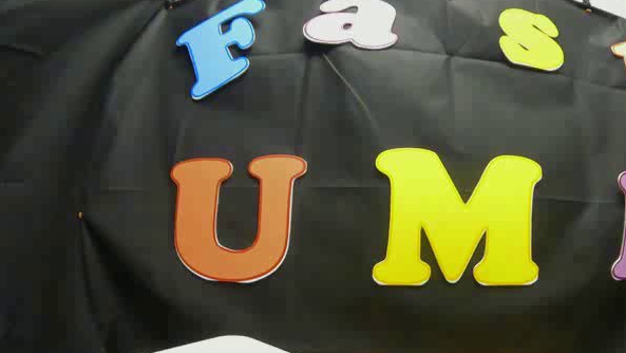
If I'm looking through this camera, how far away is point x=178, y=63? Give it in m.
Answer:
0.858 m
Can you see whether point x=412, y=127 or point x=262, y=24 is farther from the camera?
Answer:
Point x=262, y=24
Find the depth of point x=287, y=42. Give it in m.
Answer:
0.808 m
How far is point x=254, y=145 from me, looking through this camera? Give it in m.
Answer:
0.733 m
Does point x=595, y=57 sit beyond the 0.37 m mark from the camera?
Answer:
Yes
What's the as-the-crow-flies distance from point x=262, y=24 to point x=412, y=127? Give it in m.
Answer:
0.543 m
